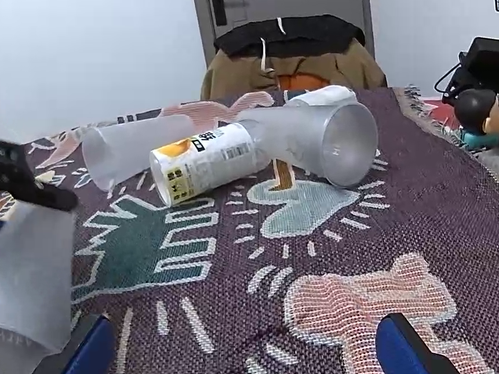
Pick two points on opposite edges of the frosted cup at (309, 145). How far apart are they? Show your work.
Actual size ≈ 13.0 cm
Opposite edges: (259, 148), (377, 143)
Size in pixels = √((377 - 259)² + (148 - 143)²) = 118 px
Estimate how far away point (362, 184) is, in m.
0.355
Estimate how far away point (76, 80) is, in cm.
172.4
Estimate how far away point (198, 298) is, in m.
0.251
